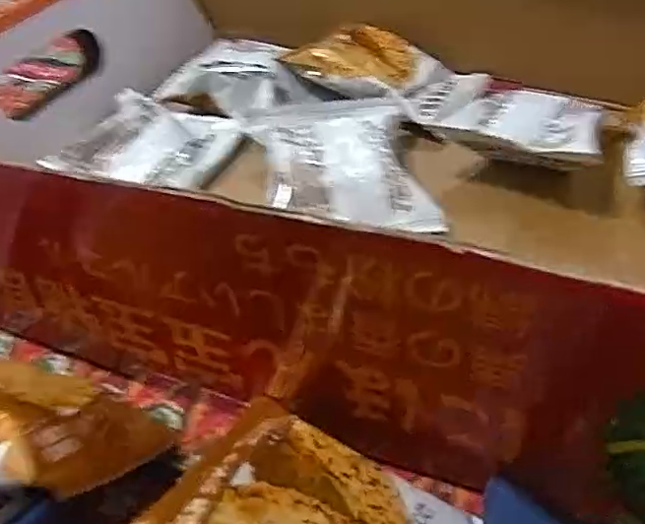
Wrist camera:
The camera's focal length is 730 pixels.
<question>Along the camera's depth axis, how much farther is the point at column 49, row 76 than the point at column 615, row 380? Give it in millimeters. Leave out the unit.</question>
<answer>286</answer>
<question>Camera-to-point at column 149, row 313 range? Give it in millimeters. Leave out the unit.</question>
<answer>174</answer>
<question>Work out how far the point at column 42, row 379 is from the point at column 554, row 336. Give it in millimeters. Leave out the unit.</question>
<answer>101</answer>
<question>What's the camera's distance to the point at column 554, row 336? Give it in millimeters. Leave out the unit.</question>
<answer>124</answer>
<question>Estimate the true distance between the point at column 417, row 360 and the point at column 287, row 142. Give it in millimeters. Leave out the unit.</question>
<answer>141</answer>
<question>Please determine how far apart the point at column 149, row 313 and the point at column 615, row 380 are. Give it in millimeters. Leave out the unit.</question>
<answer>108</answer>
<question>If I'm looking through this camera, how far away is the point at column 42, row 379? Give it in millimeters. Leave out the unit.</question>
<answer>143</answer>
